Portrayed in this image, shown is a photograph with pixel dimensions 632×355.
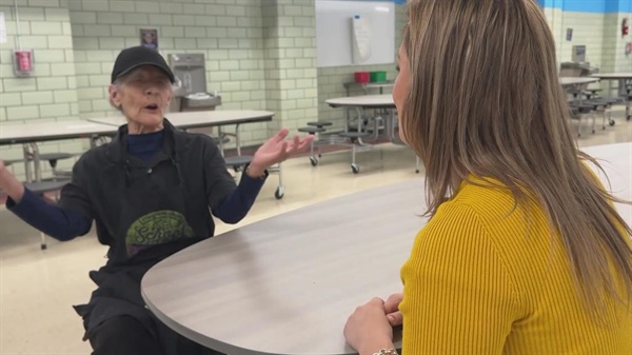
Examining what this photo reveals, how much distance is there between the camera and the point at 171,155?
6.17ft

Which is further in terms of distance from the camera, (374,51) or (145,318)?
(374,51)

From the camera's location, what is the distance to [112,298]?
5.48 feet

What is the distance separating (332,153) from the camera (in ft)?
26.2

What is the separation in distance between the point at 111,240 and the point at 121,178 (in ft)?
0.66

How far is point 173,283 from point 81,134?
3.63 m

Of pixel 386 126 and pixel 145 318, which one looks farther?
pixel 386 126

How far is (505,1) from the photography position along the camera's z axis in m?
0.82

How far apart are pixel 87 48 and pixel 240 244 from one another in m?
6.26

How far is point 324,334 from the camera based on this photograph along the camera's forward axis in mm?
1062

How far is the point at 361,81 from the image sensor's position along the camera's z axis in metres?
9.48

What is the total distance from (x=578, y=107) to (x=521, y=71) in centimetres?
880

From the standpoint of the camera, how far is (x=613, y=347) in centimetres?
83

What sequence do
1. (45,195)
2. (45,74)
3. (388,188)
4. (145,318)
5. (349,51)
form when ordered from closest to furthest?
(145,318), (388,188), (45,195), (45,74), (349,51)

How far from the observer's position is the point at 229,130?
27.8ft

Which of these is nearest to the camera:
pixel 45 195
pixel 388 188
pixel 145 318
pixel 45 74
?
pixel 145 318

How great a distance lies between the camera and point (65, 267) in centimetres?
380

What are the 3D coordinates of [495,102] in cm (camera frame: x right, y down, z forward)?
(24, -10, 81)

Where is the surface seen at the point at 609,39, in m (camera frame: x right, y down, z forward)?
(6.57, -3.09, 13.57)

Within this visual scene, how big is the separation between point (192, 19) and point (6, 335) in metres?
5.75

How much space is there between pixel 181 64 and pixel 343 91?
2.90 metres

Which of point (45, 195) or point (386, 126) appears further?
point (386, 126)

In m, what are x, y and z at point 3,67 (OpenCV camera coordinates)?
(-3.21, -1.13, 6.23)
